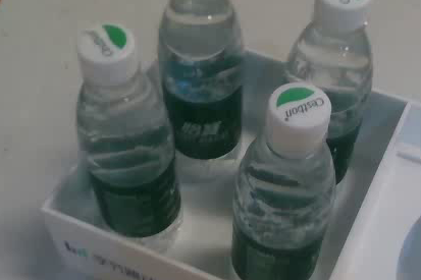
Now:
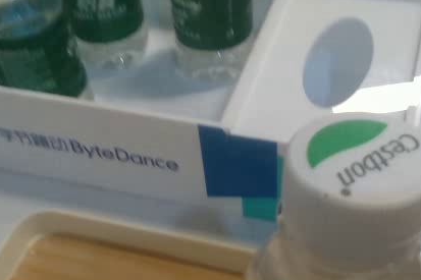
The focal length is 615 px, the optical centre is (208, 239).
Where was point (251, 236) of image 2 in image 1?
out of view
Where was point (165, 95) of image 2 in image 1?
hidden
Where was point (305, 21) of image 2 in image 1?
[406, 202]
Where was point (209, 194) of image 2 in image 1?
out of view
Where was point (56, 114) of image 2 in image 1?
[154, 266]
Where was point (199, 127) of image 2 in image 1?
out of view
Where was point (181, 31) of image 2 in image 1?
hidden
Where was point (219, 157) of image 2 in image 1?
out of view
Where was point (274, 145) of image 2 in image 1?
out of view
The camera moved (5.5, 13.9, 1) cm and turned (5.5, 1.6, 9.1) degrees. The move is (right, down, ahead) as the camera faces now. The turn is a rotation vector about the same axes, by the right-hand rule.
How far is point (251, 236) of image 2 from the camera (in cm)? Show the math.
In image 1: out of view, so can't triangulate
Estimated depth ≈ 39.9 cm
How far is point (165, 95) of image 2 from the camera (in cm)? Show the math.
In image 1: hidden, so can't triangulate
Estimated depth ≈ 48.6 cm
